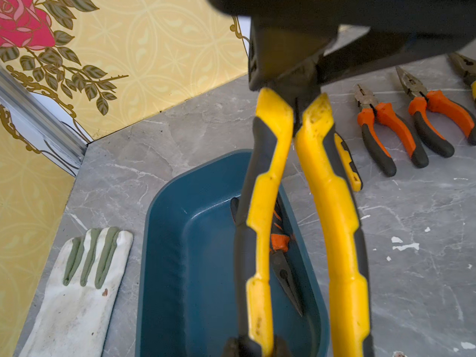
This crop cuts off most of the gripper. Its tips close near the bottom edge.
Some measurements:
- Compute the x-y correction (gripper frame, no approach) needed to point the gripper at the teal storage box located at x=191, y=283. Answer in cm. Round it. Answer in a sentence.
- In the gripper's own frame, pointing the fingers straight at the teal storage box located at x=191, y=283 calls for a shift of 7 centimeters to the left and 13 centimeters down.
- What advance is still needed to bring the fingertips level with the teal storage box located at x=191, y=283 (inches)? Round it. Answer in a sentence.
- Along the tool axis, the teal storage box located at x=191, y=283 sits beyond the tool tip by 7 inches.
